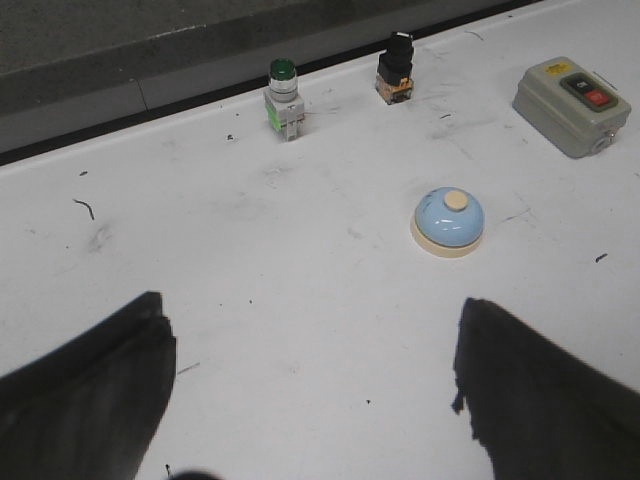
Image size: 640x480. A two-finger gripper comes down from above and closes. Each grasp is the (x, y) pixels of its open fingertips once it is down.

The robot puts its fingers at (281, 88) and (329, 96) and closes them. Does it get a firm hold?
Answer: No

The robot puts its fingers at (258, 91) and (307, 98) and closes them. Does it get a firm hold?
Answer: Yes

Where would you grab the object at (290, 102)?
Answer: [[257, 92], [308, 91]]

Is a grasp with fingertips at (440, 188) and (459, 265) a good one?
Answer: Yes

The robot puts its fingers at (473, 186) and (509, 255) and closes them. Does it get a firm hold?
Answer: No

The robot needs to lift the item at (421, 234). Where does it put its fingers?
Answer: [[417, 197], [469, 258]]

